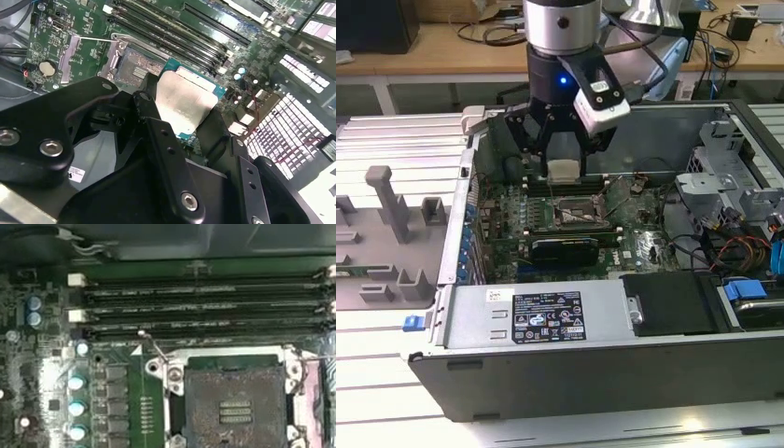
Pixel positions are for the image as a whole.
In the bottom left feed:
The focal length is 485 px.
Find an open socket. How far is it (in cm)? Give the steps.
Position in the image: (231, 408)
Opposite edges: (164, 414), (321, 409)
Span in the image = sqrt((321 - 164)^2 + (414 - 409)^2) = 157 px
Physical span: about 9.2 cm
Distance from the camera = focal length * physical span / span in the image = 485 * 9.2 / 157 = 28.4 cm
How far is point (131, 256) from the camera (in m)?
0.287
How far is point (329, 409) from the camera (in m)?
0.287
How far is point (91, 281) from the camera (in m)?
0.280
